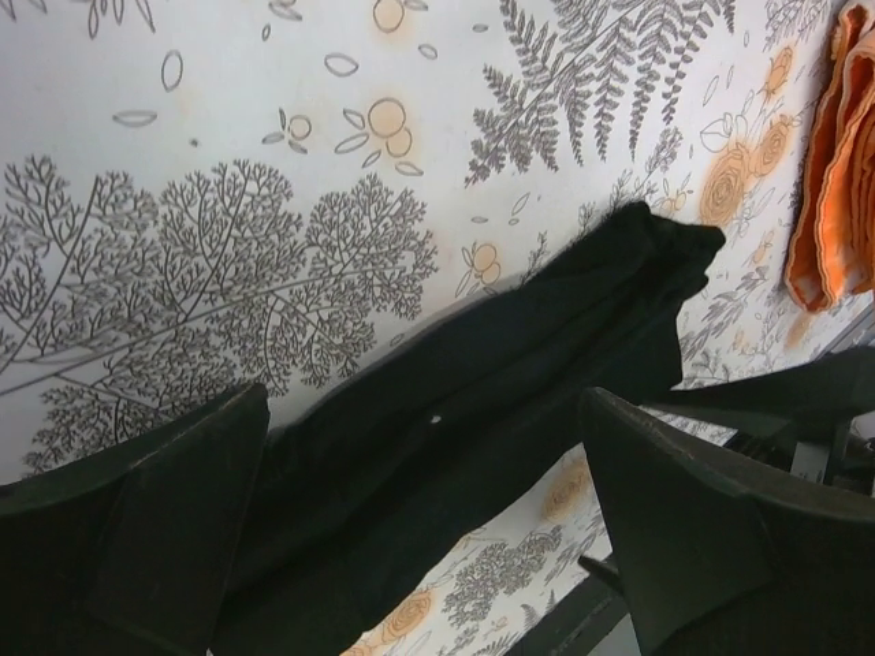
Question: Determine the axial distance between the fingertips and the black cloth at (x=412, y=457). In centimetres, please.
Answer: roughly 0.5 centimetres

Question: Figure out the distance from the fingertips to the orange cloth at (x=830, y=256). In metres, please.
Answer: roughly 0.308 metres

